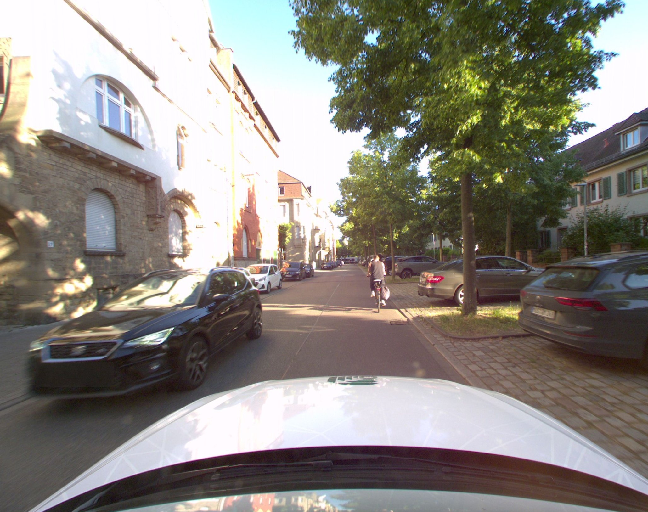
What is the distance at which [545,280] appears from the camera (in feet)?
13.9

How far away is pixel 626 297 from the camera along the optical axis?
10.9ft

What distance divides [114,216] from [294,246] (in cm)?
3966

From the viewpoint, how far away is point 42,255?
864 cm

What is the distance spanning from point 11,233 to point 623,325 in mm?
12891

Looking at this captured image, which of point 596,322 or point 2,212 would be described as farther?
point 2,212

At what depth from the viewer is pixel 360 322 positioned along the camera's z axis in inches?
294

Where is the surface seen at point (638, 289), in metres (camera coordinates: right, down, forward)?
(3.81, 0.40, 3.39)

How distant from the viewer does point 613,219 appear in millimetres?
14226

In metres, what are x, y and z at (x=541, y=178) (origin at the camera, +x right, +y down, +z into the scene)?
(10.09, -3.53, 13.39)

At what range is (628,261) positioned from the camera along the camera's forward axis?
141 inches

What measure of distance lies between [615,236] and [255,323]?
56.6 feet

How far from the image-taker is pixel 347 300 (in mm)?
11323

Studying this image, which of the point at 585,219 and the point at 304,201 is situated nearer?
the point at 585,219

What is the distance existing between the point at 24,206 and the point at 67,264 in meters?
1.81

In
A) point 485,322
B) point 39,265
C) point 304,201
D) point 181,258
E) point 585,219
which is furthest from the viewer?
point 304,201

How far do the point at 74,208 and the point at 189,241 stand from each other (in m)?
6.30

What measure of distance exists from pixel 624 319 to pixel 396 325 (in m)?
4.15

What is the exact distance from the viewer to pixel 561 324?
12.2 feet

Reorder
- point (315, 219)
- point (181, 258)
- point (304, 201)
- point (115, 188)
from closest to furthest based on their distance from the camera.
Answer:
point (115, 188) < point (181, 258) < point (304, 201) < point (315, 219)

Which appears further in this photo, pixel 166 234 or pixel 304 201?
pixel 304 201

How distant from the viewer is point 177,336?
390cm

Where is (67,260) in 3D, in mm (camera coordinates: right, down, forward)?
(-7194, 128, 9279)
